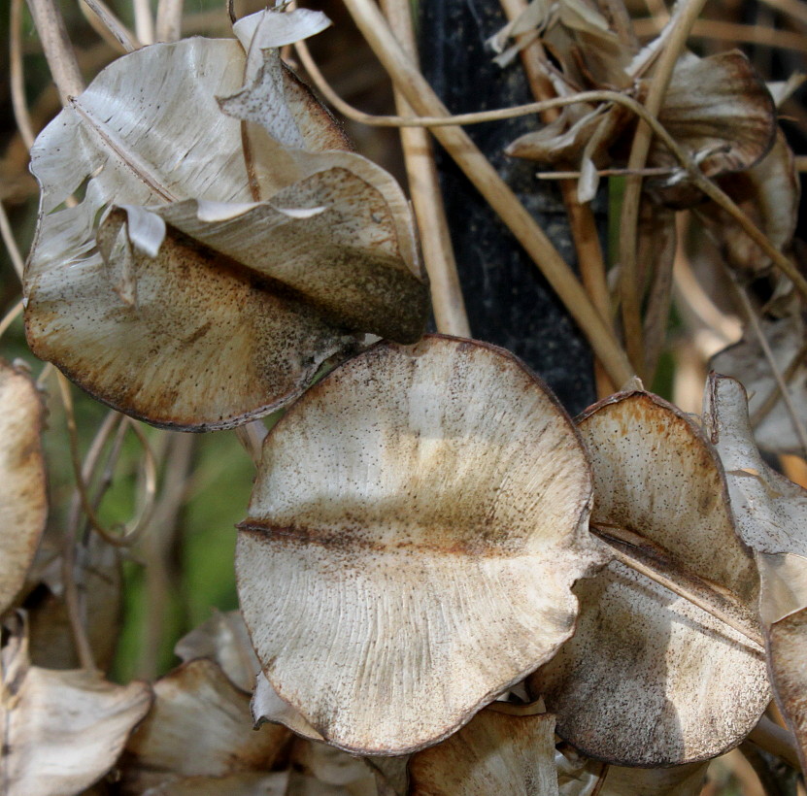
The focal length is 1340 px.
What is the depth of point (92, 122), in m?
0.11
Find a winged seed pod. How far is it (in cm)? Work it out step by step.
Location: (211, 234)
Endpoints: (193, 429), (240, 21)
Span in the image = √((240 - 193)² + (429 - 21)²) = 411 px
Physical span ≈ 3.3 cm
Depth = focal length · physical span / span in the image = 1340 · 3.3 / 411 = 10.8 cm
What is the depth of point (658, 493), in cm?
10.9
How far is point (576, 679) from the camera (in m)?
0.11
